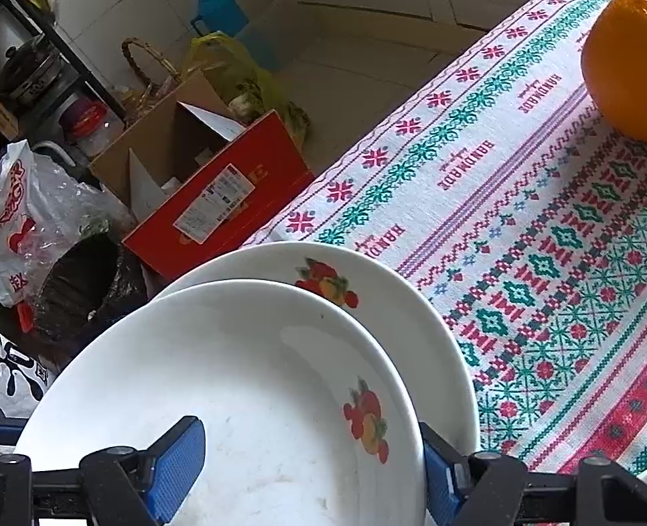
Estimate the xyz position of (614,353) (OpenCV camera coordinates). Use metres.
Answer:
(0.116, 0.033, 0.171)

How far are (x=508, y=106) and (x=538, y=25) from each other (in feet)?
0.31

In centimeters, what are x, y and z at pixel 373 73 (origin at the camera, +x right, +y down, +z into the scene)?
(14.4, -54.2, 135.0)

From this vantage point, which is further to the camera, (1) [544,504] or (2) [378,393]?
(2) [378,393]

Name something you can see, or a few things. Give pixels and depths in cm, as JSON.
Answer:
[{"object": "red box", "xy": [221, 197], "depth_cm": 77.8}, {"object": "bin", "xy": [87, 284], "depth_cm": 97.7}]

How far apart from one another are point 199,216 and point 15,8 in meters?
1.10

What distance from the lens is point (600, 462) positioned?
0.260 ft

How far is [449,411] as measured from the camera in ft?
0.46

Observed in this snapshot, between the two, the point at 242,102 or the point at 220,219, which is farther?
the point at 242,102

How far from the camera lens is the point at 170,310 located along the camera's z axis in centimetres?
18.6

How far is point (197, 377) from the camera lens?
7.15 inches

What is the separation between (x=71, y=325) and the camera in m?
0.92

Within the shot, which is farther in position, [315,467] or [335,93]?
[335,93]

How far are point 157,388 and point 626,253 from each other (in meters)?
0.21

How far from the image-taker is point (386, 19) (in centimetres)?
133.8

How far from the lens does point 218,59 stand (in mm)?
1137

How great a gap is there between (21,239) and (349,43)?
3.681ft

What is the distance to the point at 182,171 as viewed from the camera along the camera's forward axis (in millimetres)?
1038
